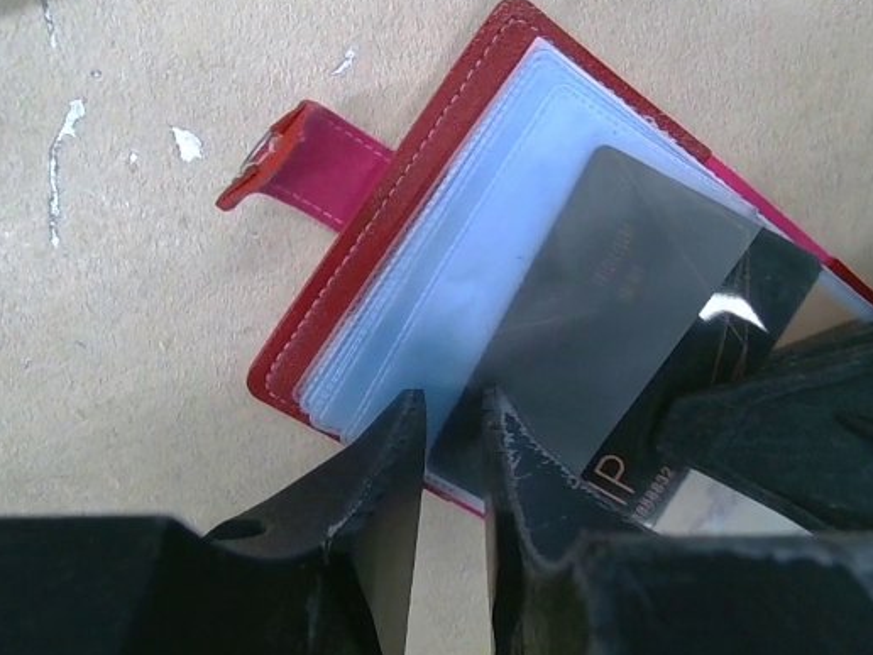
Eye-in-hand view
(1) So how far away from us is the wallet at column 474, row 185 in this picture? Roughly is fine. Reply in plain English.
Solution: Roughly 14cm.
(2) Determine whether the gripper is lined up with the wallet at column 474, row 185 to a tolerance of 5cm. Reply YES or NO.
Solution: YES.
